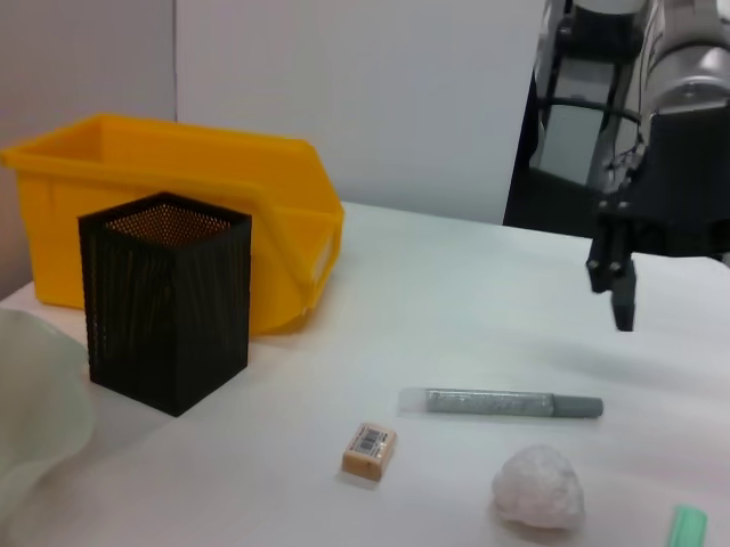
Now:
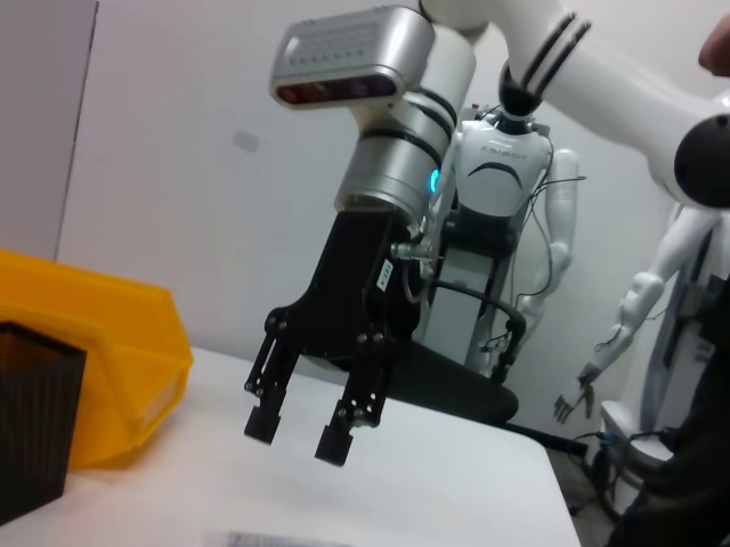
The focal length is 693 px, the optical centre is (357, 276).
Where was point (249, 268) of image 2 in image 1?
[376, 106]
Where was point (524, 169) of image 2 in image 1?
out of view
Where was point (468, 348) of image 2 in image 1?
[589, 167]
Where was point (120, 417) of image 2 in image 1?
[290, 282]
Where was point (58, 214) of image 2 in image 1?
[169, 71]
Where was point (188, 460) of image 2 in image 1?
[359, 318]
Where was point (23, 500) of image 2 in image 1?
[214, 375]
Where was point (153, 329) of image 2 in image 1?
[299, 185]
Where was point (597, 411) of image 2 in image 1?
out of view
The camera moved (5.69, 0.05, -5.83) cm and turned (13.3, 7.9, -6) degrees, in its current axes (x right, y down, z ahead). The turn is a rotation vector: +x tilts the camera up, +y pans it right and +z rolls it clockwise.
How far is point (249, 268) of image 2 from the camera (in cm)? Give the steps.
Match in image 1: (376, 106)
Lens distortion: small
Corrected for the turn = (376, 106) rotated by (-13.3, -7.9, 6) degrees = (290, 268)
Shift in x = 290 - 249 = 41 px
Pixels from centre = 290 - 357 = -67 px
Depth = (focal length * move right - pixels from centre * move ahead) / shift = (693 * 5.69 - (-67) * (-5.83)) / 41 = (3943.17 - 390.61) / 41 = 3552.56 / 41 = 86.6 cm
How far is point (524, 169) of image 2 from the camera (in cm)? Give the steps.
Match in image 1: out of view, so can't triangulate
Estimated depth: about 234.3 cm
